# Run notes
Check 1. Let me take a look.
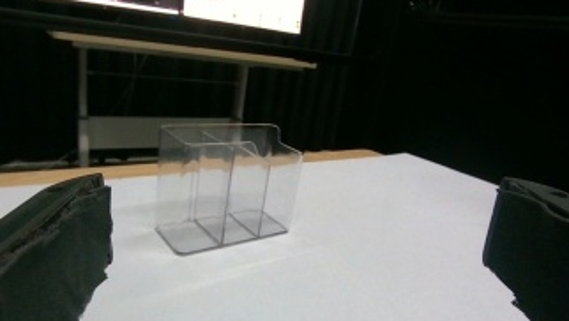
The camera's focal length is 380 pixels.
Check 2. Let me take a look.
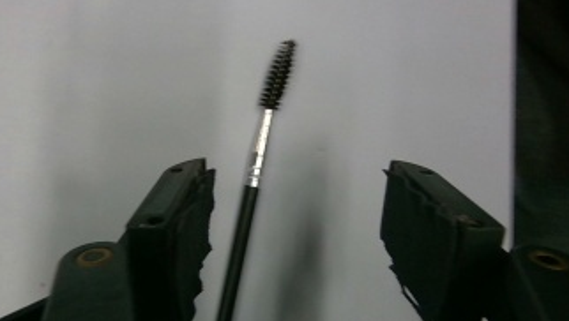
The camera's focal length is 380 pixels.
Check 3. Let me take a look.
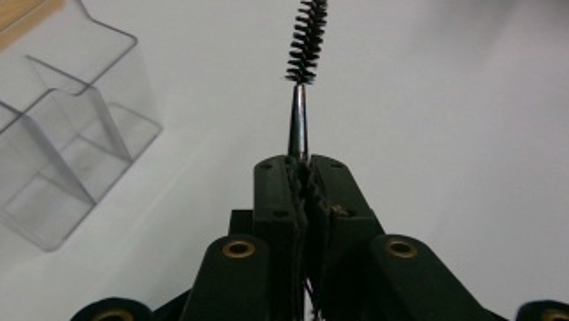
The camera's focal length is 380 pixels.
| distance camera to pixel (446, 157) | 31.0 centimetres |
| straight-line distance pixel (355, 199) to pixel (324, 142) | 22.4 centimetres |
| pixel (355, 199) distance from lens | 8.6 centimetres |
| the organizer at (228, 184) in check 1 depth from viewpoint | 31.9 centimetres |
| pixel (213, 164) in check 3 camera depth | 28.7 centimetres |
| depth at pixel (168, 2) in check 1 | 159.2 centimetres |
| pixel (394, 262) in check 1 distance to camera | 37.4 centimetres |
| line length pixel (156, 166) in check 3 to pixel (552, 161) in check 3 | 31.1 centimetres |
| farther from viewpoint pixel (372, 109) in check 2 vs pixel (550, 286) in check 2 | Pixel (372, 109) in check 2 |
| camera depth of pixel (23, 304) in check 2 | 13.4 centimetres |
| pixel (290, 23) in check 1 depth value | 184.3 centimetres |
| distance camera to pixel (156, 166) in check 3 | 28.2 centimetres |
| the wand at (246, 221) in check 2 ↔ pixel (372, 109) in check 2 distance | 6.4 centimetres |
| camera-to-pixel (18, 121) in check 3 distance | 17.7 centimetres |
